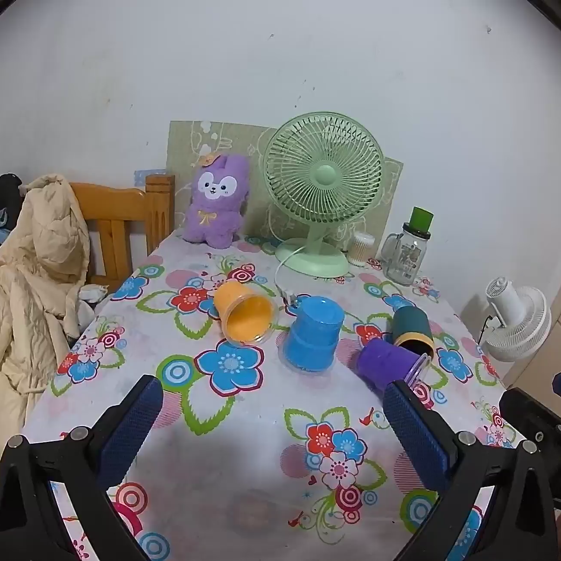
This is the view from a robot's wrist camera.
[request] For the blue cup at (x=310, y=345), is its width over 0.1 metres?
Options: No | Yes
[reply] No
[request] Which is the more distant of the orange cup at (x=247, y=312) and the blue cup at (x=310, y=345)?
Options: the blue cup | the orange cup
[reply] the orange cup
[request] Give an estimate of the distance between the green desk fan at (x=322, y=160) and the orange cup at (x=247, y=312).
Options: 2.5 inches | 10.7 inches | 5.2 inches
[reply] 10.7 inches
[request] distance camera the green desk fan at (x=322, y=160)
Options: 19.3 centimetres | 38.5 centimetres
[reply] 38.5 centimetres
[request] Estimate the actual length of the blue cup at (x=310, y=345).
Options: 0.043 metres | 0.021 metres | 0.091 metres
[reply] 0.091 metres
